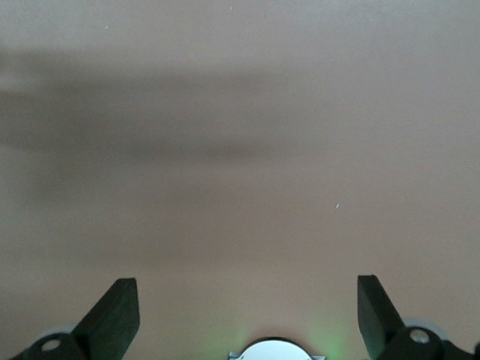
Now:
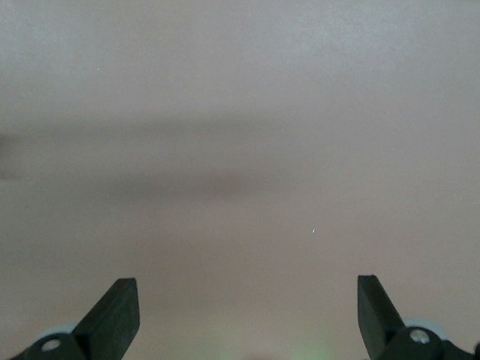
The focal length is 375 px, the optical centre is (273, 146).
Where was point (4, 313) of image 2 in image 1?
[23, 276]
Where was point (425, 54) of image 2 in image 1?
[474, 13]
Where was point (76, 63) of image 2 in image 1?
[83, 20]
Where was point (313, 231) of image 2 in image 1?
[337, 205]
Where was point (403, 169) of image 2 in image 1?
[438, 143]
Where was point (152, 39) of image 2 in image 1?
out of view
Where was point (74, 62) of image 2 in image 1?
[81, 19]
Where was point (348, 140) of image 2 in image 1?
[379, 110]
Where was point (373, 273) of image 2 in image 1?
[398, 251]
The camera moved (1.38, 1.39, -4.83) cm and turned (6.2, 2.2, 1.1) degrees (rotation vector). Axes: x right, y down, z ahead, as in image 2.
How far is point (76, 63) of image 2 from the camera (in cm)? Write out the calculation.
In image 1: (83, 20)
Lens distortion: small
With the camera's turn undone = (83, 20) rotated by (-6.2, -2.2, -1.1) degrees = (68, 65)
Disparity in x = 68 - 76 = -8 px, too small to triangulate
Estimated depth ≈ 59.3 cm
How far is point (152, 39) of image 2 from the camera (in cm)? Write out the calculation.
In image 1: out of view, so can't triangulate
Estimated depth ≈ 58.3 cm
